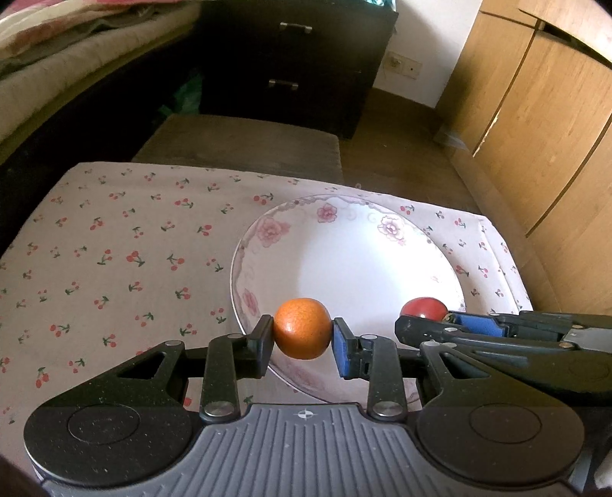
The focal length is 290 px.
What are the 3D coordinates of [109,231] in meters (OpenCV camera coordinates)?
(-0.185, -0.026, 0.224)

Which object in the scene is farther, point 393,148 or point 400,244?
point 393,148

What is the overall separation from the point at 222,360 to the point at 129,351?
0.429ft

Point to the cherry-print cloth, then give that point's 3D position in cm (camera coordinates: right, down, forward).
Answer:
(115, 249), at (-16.9, -0.8, 21.4)

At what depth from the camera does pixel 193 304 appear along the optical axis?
0.204 metres

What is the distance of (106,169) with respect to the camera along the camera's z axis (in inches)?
10.74

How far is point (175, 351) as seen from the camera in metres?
0.088

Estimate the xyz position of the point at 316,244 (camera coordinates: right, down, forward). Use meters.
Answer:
(0.010, -0.013, 0.253)

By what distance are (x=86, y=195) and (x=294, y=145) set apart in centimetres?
28.3

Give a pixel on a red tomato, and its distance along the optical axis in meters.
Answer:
[423,306], 0.177 meters

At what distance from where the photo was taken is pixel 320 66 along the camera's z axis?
29.25 inches

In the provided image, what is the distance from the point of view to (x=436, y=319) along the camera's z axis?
6.62 inches

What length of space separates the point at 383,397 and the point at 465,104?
128.9cm

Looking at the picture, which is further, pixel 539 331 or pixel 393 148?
pixel 393 148

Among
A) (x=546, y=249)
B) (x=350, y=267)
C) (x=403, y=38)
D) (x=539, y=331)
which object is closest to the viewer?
(x=539, y=331)

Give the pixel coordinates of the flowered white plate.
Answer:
(344, 237)

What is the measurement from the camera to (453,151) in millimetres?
1051

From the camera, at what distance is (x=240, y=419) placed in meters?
0.057

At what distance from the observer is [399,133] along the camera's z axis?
3.666 ft

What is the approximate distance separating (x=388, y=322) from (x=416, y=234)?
0.089 metres
